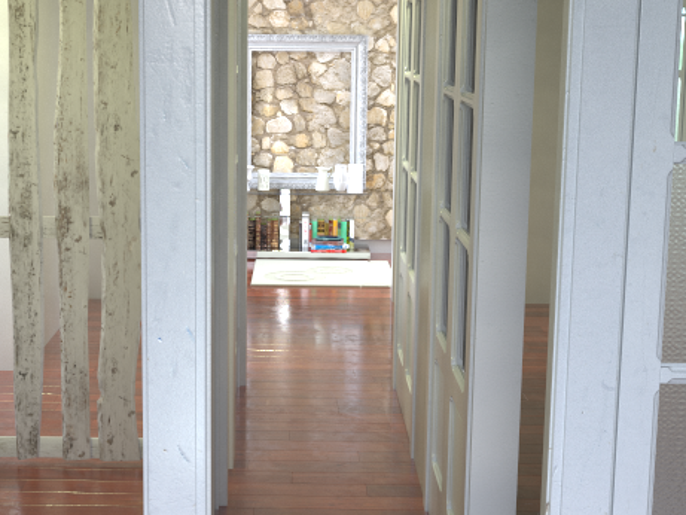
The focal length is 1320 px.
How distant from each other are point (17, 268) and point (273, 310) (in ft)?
11.4

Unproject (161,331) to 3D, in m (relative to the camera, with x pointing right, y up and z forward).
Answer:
(-0.35, -0.14, 2.53)

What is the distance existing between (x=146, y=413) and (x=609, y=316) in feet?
3.02

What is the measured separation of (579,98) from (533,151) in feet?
21.3

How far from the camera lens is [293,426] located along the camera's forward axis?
6.16 meters

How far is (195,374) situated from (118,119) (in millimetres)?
2936

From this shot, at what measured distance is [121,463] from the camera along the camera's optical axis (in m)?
5.57

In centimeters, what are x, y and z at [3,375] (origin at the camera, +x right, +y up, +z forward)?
(-181, -63, 695)

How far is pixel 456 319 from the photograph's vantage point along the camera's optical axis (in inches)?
172

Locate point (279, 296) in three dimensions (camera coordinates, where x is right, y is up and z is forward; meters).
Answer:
(-0.45, -0.28, 9.18)

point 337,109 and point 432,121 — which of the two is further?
point 337,109

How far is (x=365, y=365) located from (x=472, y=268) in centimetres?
358

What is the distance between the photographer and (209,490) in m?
2.63

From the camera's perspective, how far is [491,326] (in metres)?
3.79

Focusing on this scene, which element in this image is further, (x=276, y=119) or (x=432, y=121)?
(x=276, y=119)

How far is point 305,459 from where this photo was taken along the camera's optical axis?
569 cm

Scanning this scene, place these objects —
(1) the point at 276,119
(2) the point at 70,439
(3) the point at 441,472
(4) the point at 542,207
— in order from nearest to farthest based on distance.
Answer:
(3) the point at 441,472 < (2) the point at 70,439 < (4) the point at 542,207 < (1) the point at 276,119

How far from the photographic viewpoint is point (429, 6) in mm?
5271

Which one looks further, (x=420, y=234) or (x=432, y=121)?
(x=420, y=234)

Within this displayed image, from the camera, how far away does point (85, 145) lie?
532 cm

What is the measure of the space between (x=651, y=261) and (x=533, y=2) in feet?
4.25

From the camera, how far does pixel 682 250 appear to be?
2.57 meters

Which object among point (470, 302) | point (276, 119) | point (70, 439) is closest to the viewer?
point (470, 302)
